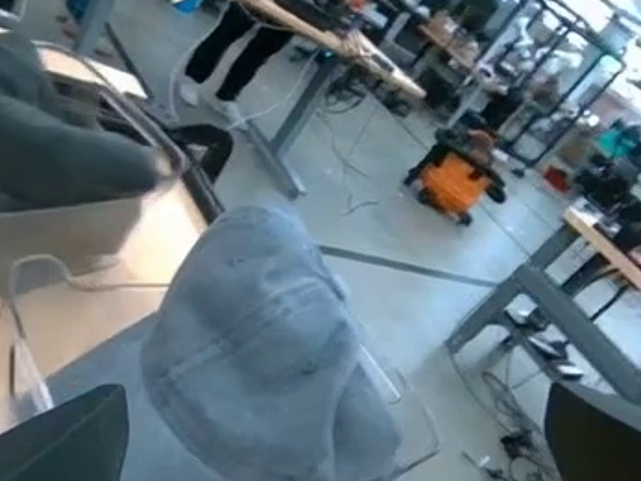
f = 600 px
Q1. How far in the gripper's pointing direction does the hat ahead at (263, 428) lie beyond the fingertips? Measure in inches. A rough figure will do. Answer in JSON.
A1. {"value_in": 7}

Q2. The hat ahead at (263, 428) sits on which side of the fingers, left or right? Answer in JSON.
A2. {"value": "left"}

